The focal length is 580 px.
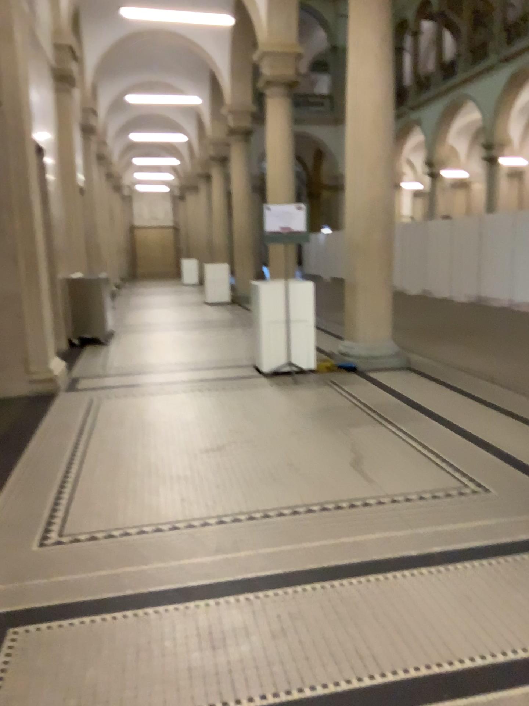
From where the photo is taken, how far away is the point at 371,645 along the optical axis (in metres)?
2.02

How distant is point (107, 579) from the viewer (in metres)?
2.49

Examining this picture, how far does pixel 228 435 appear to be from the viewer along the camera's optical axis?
426cm

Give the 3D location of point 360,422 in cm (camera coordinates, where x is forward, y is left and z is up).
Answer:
(448, -74, -55)

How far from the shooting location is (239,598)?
2.33m

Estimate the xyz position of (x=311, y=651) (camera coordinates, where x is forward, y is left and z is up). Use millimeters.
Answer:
(2010, -159, -1041)

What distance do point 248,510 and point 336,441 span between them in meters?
1.18

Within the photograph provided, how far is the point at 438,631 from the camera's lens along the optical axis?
2084 millimetres

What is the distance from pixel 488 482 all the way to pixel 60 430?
311 centimetres

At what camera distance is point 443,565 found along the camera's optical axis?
2.51 metres

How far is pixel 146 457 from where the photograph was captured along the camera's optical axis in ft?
12.7

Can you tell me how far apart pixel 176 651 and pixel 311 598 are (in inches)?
22.4

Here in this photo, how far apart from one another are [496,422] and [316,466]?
1597 millimetres

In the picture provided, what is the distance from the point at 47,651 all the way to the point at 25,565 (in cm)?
65

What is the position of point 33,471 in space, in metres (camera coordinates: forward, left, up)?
(3.72, 1.50, -0.78)

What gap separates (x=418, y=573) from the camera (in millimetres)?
2453

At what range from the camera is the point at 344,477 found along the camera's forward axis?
11.4 ft
